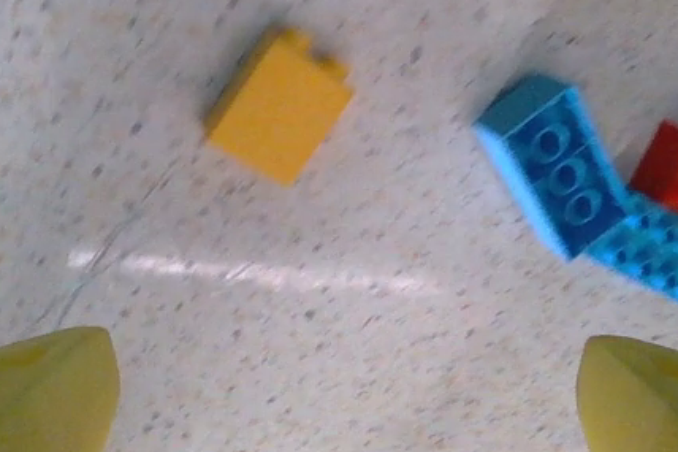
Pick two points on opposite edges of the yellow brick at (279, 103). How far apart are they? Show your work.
True span ≈ 3.4 cm
Edges: (235, 72), (325, 136)
Span in pixels = sqrt((325 - 235)^2 + (136 - 72)^2) = 110 px
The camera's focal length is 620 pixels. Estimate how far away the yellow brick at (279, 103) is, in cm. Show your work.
Distance = focal length * true span / span in pixels = 620 * 3.4 / 110 = 19.2 cm
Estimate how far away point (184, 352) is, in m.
0.225
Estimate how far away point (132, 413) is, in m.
0.227
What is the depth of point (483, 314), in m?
0.260
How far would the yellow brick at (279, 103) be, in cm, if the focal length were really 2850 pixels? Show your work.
Distance = focal length * true span / span in pixels = 2850 * 3.4 / 110 = 88.1 cm
